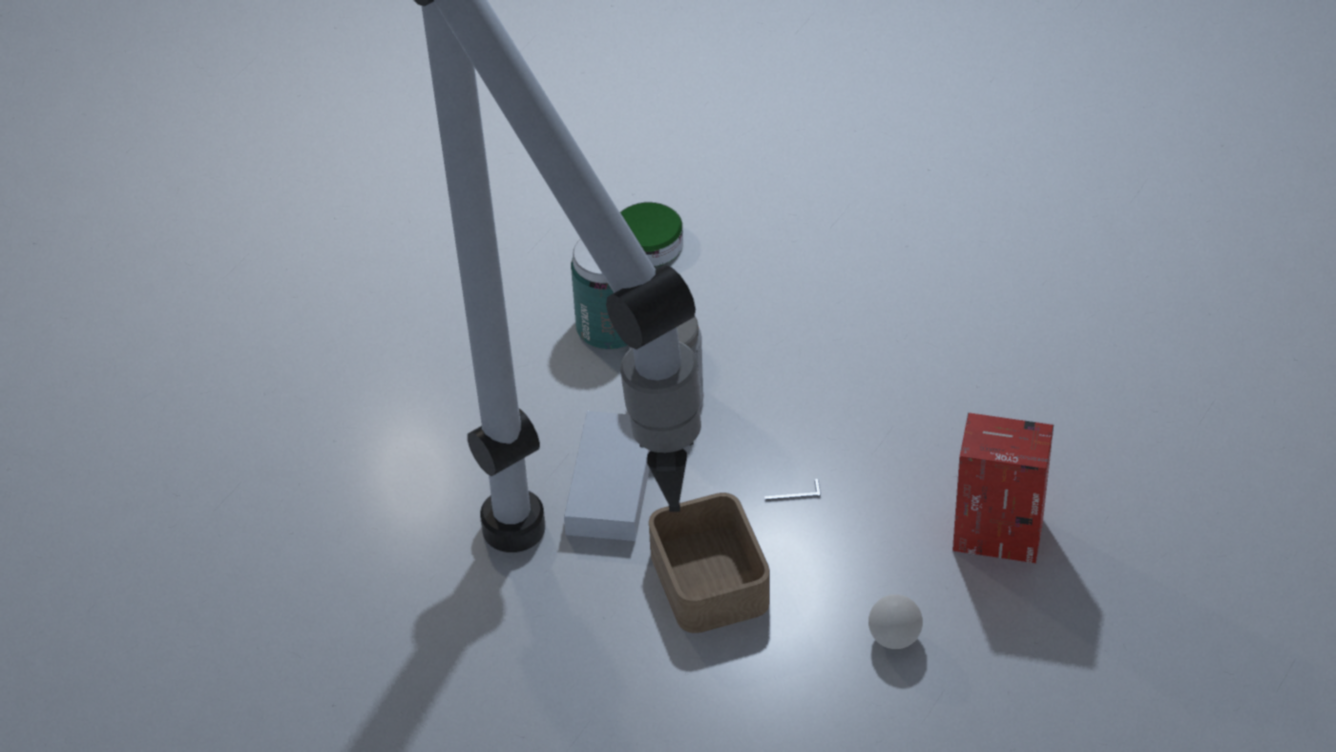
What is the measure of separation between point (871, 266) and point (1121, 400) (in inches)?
13.86

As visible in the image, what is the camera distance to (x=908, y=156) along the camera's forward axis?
3.27m

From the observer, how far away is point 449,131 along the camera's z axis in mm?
2433

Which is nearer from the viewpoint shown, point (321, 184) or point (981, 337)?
point (981, 337)

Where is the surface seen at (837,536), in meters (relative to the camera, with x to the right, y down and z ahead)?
(0.184, 0.175, 2.853)

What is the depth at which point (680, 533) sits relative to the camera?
9.351 ft

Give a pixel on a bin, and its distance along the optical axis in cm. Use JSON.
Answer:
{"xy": [709, 563], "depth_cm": 282.9}

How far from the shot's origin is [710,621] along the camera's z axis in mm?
2761

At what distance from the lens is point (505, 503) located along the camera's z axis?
9.218 feet

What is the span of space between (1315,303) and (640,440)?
1.07 meters

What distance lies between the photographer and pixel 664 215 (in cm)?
315.6

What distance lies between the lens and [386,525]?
2885mm

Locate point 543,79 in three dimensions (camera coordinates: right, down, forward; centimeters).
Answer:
(-16.1, -38.3, 338.6)

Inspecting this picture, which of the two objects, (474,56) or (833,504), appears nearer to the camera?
(474,56)

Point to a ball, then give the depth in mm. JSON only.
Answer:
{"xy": [895, 621], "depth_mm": 2708}

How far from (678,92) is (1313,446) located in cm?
94.2

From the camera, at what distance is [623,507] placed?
2849 millimetres

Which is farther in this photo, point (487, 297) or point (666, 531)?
point (666, 531)

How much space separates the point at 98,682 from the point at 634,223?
0.85 metres
